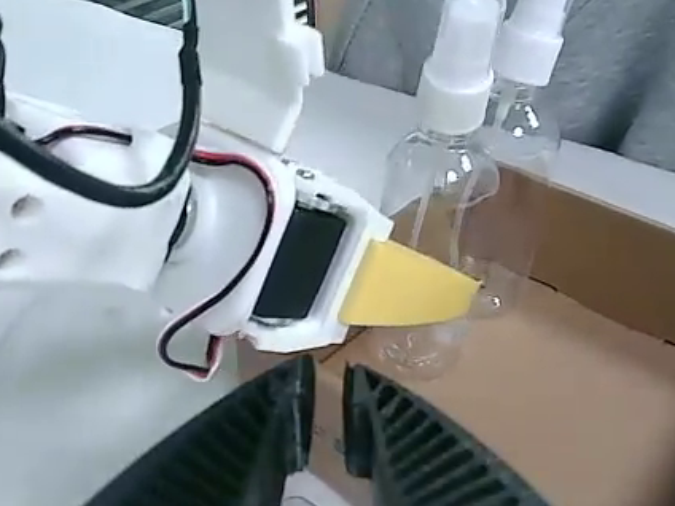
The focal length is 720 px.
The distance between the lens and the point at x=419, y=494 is 3.8in.
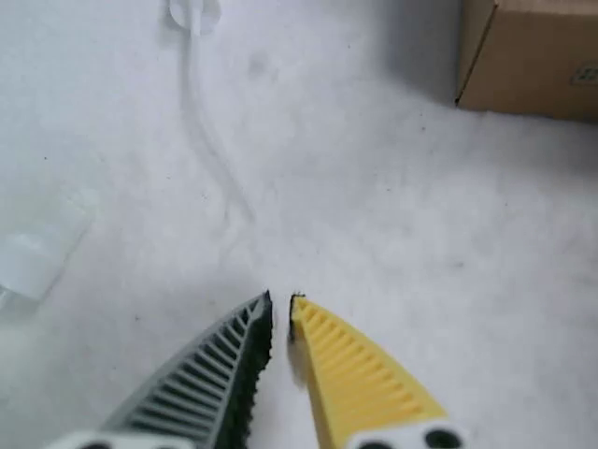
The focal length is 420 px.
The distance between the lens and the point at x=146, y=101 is 8.8in.
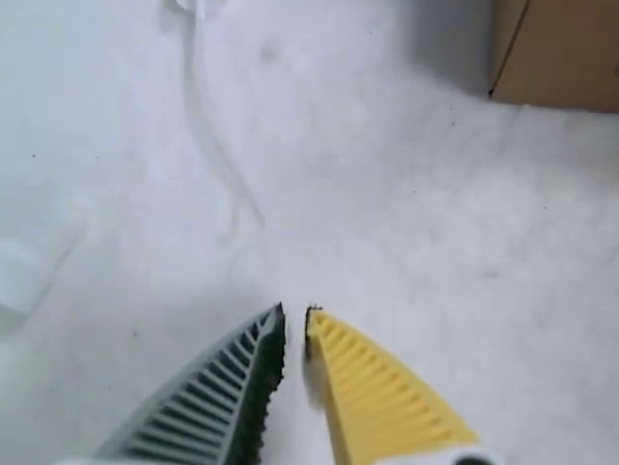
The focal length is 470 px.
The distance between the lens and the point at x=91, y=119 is 8.7in.
